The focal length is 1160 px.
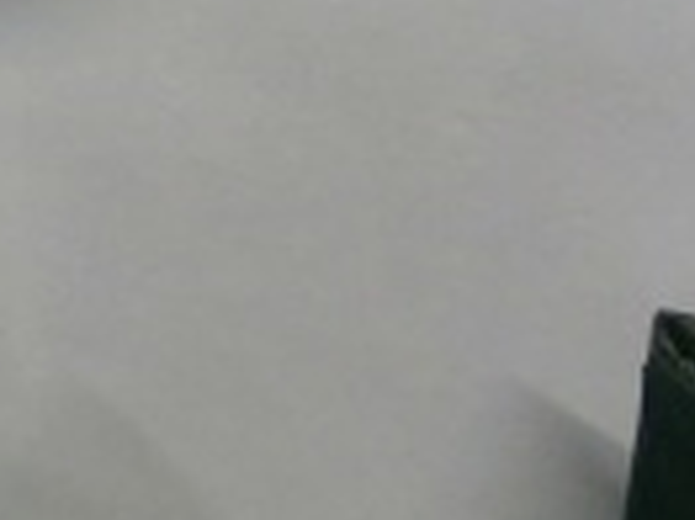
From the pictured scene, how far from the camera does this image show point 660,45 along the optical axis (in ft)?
0.484

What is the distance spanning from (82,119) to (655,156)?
0.217 feet

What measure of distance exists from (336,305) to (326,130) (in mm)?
24

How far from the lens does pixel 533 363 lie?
0.123m

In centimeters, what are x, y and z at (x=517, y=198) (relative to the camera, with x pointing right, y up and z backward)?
(1.8, 0.7, -13.3)

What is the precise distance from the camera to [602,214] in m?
0.133

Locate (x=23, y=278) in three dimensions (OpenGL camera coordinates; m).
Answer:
(-0.036, -0.002, -0.124)

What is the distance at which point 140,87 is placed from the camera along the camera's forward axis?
0.457 ft

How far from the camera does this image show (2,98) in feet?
0.449

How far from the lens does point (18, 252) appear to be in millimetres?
125

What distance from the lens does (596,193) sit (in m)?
0.135

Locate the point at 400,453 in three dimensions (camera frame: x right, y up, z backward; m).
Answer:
(0.005, -0.019, -0.116)

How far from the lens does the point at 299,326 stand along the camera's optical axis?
12.3 centimetres

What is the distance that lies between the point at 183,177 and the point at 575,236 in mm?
44

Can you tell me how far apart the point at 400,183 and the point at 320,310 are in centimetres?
1.9

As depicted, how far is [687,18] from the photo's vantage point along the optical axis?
0.150 meters
